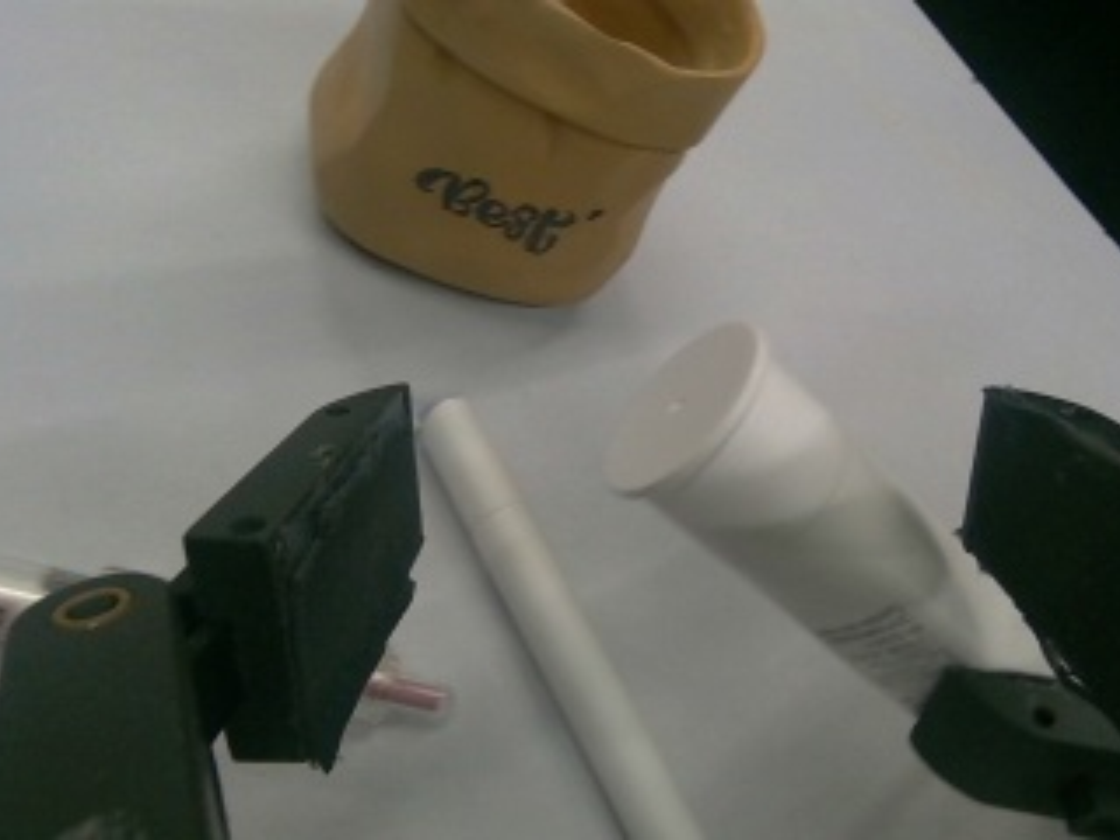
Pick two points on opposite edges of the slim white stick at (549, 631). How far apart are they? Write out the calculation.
Actual span ≈ 1.2 cm
Edges: (528, 643), (580, 615)
Span in pixels = √((580 - 528)² + (643 - 615)²) = 59 px
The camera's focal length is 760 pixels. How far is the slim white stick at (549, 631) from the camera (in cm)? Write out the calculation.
Depth = focal length · actual span / span in pixels = 760 · 1.2 / 59 = 15.5 cm
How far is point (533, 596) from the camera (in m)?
0.15
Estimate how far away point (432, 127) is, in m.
0.15
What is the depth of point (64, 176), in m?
0.16
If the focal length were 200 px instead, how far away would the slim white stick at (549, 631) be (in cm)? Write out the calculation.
Depth = focal length · actual span / span in pixels = 200 · 1.2 / 59 = 4.1 cm
